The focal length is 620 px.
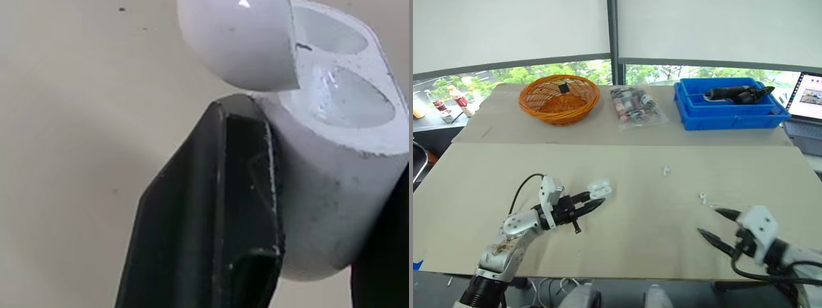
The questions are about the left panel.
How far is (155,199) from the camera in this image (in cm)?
7.0

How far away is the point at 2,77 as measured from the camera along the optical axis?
0.596ft

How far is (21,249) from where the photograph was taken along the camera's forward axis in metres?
0.139

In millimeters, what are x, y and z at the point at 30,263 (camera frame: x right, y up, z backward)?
(-37, -23, -137)

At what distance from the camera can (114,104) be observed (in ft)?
0.588

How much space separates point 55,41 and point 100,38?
0.014 metres

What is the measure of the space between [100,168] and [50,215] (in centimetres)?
1.9

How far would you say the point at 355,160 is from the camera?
0.071 m

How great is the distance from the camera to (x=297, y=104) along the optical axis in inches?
2.93

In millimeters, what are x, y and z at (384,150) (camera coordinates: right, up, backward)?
(21, 0, -71)

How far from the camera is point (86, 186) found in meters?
0.155

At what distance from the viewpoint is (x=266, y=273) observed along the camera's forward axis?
0.062 metres

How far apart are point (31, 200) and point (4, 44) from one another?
0.066 m

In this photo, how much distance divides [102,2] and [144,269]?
171mm

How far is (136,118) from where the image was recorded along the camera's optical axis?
0.177 meters

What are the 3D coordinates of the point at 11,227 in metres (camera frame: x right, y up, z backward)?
(-0.043, -0.016, -0.143)
